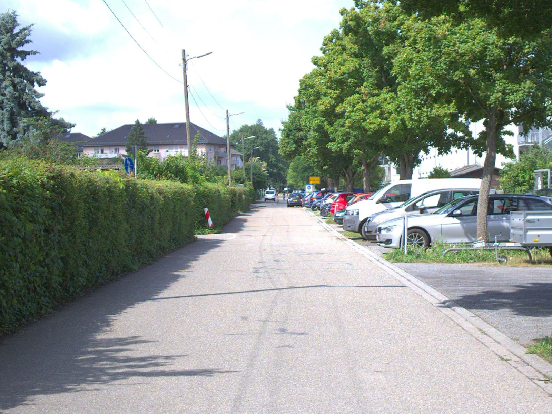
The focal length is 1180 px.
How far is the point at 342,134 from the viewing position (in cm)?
5561

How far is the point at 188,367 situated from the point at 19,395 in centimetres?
176

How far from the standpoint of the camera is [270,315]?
13997mm

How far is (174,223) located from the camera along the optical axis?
27596 millimetres

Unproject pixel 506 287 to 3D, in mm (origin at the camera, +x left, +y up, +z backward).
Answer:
(-3539, -1233, -18140)

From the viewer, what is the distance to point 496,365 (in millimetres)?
10261

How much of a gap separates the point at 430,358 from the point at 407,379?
49.5 inches

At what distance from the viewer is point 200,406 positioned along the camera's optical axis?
324 inches

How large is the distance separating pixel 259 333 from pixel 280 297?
3916mm

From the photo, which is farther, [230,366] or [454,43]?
[454,43]

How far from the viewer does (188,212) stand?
1206 inches

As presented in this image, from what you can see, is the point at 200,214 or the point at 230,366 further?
the point at 200,214

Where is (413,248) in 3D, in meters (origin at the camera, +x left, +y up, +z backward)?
(-2.95, -0.89, -25.32)

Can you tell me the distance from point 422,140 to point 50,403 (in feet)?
107

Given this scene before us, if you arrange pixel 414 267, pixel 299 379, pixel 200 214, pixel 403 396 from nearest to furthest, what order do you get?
pixel 403 396 < pixel 299 379 < pixel 414 267 < pixel 200 214

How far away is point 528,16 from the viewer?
50.3ft

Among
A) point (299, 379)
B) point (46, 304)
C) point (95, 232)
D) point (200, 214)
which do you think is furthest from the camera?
point (200, 214)

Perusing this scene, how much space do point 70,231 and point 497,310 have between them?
5.39 meters

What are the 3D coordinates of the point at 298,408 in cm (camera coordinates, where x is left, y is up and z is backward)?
(-16, -140, -827)

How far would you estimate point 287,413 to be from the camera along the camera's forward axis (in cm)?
798

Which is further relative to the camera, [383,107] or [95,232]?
[383,107]

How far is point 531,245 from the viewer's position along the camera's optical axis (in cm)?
2321

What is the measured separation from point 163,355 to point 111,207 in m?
6.79
